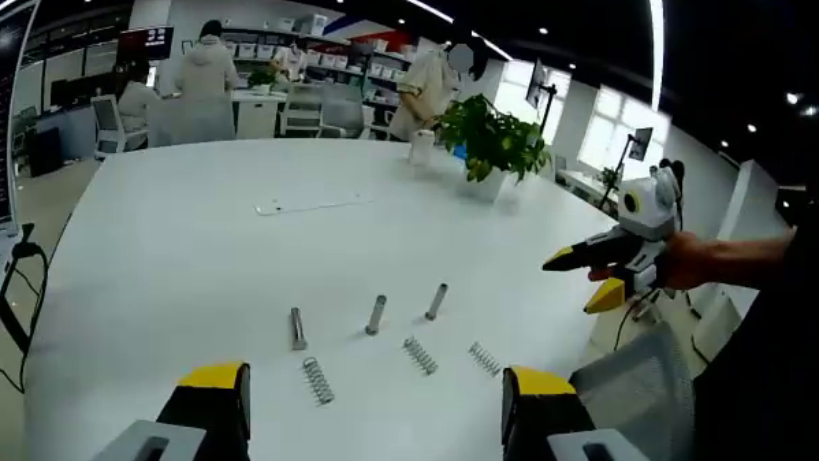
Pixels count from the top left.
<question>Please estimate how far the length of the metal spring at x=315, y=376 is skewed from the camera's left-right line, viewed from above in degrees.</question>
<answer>54</answer>
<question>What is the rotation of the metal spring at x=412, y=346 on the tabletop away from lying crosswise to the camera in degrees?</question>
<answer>49</answer>
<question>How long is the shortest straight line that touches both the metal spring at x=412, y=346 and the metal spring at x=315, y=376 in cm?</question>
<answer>11</answer>
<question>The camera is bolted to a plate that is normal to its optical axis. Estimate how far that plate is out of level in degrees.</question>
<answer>64</answer>
